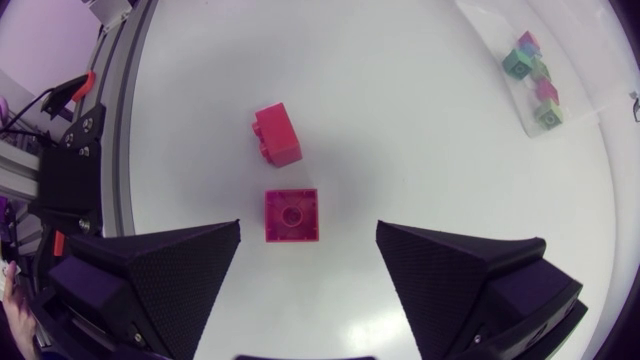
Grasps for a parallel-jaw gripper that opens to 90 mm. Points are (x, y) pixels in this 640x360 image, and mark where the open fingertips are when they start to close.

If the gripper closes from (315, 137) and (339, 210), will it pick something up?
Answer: No

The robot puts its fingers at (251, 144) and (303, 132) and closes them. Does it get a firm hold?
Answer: Yes

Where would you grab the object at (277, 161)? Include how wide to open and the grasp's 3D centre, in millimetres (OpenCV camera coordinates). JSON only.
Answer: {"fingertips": [[248, 154], [309, 131]], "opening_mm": 46, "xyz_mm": [-23, -18, 160]}

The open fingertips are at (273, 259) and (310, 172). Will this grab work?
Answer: Yes

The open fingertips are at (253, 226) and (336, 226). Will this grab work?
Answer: Yes

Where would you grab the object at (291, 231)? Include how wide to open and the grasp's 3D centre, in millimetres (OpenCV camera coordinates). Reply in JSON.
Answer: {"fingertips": [[254, 217], [335, 215]], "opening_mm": 55, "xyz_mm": [-11, 32, 149]}

